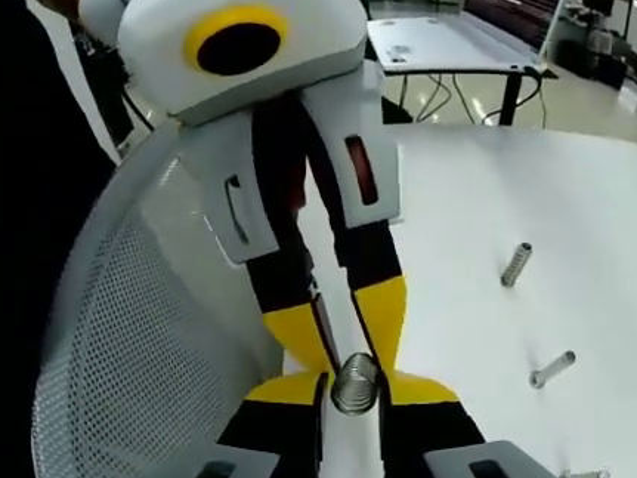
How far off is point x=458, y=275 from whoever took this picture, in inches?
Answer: 11.6
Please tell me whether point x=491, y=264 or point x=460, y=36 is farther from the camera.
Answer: point x=460, y=36
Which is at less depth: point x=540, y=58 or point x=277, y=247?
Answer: point x=277, y=247
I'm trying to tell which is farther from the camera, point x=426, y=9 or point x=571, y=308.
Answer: point x=426, y=9
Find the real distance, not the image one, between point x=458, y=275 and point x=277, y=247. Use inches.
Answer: 9.4
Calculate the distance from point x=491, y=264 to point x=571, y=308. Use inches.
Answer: 4.2
